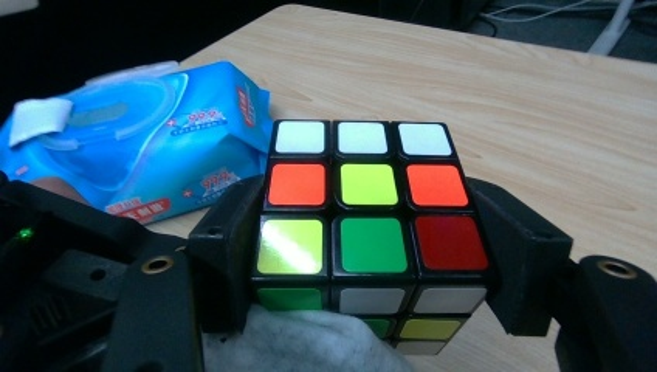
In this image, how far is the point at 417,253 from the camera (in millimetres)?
68

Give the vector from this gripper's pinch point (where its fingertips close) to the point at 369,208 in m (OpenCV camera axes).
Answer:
(0.000, -0.001, -0.037)

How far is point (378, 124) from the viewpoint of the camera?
0.309 ft

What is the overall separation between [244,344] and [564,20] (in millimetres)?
2016

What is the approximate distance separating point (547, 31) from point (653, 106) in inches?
61.84

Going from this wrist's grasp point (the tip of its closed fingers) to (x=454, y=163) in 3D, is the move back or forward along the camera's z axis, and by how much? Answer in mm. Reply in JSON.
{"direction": "back", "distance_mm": 28}

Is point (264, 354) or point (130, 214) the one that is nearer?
point (264, 354)

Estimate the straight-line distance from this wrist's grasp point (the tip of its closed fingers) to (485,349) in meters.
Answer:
0.124

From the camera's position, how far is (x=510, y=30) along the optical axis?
1.570 m

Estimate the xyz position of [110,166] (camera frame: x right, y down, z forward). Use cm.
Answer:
(-15.2, -1.3, 23.5)

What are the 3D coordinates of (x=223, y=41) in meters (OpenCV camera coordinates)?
(-0.154, -0.215, 0.498)

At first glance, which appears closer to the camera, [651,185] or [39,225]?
[39,225]

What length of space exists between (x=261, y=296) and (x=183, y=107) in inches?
8.77

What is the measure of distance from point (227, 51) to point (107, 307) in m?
0.457

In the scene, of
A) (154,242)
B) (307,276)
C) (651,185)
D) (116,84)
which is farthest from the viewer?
(116,84)

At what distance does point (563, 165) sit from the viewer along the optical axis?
9.70 inches

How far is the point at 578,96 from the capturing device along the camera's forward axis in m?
0.294

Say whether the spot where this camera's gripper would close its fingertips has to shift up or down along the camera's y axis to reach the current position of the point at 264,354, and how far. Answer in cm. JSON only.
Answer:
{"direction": "down", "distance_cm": 3.5}

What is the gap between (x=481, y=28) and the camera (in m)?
1.631

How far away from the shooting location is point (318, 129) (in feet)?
0.302

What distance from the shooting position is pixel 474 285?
6.7 centimetres

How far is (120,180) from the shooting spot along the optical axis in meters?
0.237

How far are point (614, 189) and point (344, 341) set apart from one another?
0.242 meters

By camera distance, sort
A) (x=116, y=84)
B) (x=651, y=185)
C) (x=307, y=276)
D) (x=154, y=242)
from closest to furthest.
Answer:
(x=307, y=276) → (x=154, y=242) → (x=651, y=185) → (x=116, y=84)

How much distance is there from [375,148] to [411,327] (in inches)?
1.80

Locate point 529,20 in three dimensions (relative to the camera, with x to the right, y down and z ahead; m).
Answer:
(0.964, -0.790, 1.601)

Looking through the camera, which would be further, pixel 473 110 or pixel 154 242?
pixel 473 110
